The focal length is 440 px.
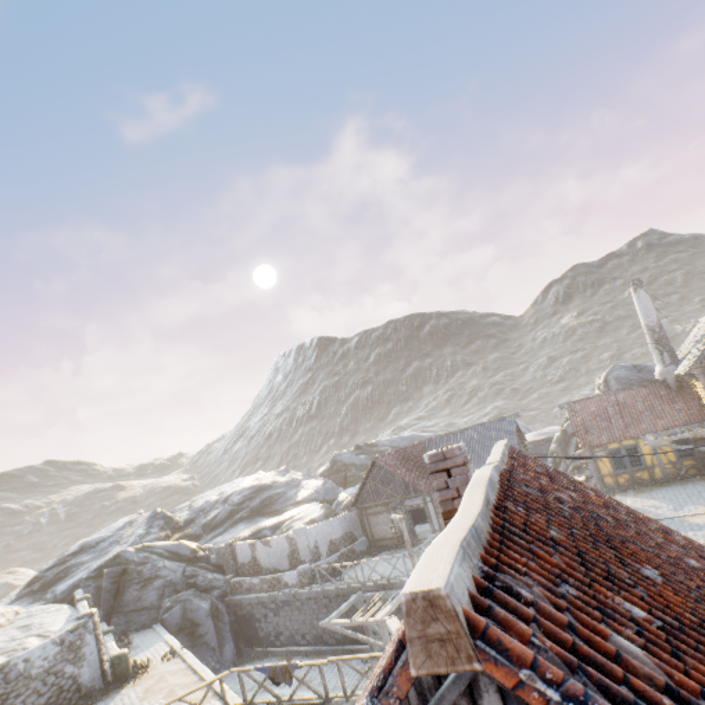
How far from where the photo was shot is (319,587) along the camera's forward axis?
2350cm

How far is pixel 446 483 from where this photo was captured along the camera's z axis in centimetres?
606

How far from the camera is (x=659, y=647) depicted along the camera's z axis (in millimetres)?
2382

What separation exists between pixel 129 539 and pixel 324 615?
60.3 ft

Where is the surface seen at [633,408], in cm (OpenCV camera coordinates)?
(1739, 370, 2770)

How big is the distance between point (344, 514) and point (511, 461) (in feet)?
79.0

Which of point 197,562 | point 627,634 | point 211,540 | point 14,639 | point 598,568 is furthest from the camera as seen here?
point 211,540

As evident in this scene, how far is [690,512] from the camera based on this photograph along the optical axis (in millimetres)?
19357

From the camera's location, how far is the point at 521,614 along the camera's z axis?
198cm

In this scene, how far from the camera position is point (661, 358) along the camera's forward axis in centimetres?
2769

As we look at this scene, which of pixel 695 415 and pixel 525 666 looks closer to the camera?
pixel 525 666

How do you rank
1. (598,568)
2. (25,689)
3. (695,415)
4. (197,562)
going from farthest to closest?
(197,562)
(695,415)
(25,689)
(598,568)

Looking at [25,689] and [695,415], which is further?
[695,415]

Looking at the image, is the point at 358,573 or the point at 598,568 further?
the point at 358,573

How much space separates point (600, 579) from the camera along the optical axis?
301 cm

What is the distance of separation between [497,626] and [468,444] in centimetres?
3163

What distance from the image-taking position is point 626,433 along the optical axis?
87.3 feet

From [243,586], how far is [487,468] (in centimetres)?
2704

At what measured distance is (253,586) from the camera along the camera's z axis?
86.2 feet

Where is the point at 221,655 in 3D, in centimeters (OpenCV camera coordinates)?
(-765, 1776, 2433)

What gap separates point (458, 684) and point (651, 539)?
4.86 metres

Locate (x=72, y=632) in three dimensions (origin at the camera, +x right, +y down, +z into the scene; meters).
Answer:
(-11.49, 11.57, 17.13)

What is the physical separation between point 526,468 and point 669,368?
26.0 metres
